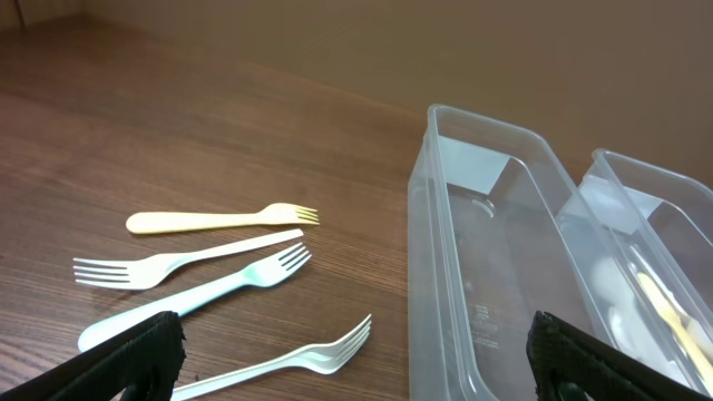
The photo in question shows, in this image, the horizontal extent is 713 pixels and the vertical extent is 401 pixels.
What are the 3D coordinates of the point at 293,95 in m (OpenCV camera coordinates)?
(-0.096, -0.161, 0.547)

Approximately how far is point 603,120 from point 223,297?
607 mm

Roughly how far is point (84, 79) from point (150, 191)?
23.6 cm

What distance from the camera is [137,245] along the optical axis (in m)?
0.281

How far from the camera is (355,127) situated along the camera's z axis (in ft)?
1.700

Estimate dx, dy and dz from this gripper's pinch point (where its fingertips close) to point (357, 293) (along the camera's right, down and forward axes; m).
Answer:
(0.001, 0.042, 0.202)

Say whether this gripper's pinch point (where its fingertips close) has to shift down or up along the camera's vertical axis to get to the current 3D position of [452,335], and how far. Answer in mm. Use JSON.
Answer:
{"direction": "down", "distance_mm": 31}

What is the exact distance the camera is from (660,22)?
47.6 cm

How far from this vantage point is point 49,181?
30.9 centimetres

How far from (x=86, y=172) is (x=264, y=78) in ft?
1.015

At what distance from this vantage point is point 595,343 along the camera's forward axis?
0.073 m

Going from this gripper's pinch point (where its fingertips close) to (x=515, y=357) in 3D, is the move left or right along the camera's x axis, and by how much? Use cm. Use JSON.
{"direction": "right", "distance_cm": 12.7}

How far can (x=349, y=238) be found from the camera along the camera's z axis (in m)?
0.344

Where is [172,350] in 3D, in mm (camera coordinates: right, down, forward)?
(-46, 37, 90)

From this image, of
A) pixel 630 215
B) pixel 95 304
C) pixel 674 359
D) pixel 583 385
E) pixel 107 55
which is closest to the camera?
pixel 583 385

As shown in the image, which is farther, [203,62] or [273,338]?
[203,62]

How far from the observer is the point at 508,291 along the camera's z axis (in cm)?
34.1

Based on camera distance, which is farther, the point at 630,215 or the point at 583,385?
the point at 630,215

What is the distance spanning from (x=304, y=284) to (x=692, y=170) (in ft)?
2.223

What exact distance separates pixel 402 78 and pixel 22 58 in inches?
20.05

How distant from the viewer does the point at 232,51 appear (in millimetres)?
604

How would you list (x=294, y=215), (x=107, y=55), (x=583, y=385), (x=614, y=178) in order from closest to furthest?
(x=583, y=385) → (x=294, y=215) → (x=614, y=178) → (x=107, y=55)

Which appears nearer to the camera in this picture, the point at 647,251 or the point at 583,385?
the point at 583,385

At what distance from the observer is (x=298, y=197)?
0.372m

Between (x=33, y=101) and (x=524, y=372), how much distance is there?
547mm

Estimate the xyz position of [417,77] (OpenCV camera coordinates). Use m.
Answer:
(0.096, -0.199, 0.577)

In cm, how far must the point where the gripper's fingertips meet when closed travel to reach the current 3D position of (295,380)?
16.5
